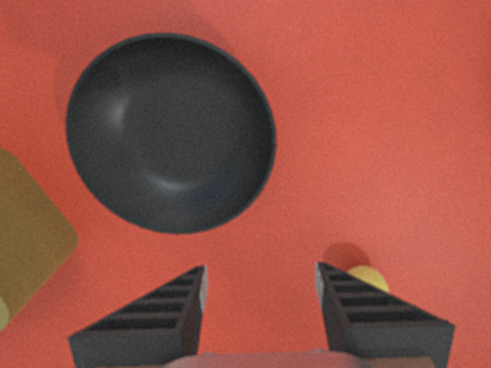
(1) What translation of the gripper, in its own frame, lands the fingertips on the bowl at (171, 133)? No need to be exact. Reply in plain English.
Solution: For the jaws to reach the bowl at (171, 133), they need to travel 71 millimeters left, 36 millimeters up and 124 millimeters forward.
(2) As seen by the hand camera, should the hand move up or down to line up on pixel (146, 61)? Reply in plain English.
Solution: For the fingers to point right at pixel (146, 61), the wrist-cam view says move up.
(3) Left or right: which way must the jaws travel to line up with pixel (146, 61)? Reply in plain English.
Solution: Measured against the claw, pixel (146, 61) lies left.
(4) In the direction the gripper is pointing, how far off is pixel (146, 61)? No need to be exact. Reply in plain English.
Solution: Only counting the approach direction, pixel (146, 61) is forward of the fingertip plane by 114 millimeters.
